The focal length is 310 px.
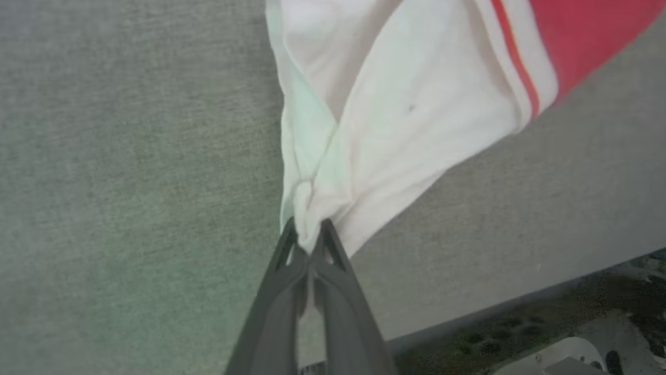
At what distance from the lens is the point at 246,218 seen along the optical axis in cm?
10.7

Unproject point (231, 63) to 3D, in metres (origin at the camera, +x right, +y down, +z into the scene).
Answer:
(-0.035, -0.043, 0.102)

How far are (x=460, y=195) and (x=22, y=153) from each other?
16.0 centimetres

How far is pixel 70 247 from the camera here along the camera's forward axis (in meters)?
0.098

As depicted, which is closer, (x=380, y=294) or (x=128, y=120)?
(x=128, y=120)

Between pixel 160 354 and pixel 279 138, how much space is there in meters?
0.090

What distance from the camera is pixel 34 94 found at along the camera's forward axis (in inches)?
3.65

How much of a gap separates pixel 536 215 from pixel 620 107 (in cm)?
6.2

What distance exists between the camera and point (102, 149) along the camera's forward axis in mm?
97

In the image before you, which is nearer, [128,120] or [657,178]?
[128,120]

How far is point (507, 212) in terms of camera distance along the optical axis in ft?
0.435

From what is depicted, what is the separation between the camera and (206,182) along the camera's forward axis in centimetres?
10.4

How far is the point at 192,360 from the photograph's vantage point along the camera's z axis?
11.3 cm

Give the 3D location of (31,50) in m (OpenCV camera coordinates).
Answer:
(-0.102, -0.046, 0.091)

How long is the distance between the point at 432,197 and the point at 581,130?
74 millimetres

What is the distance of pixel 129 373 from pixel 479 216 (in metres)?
0.148

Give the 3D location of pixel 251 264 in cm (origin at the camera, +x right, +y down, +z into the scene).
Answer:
(-2.9, 2.8, 11.0)

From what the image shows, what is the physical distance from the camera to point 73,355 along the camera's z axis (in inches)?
4.01

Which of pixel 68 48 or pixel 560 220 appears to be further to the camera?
pixel 560 220

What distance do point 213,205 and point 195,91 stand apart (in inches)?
1.58

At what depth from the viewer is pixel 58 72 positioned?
9.3 cm
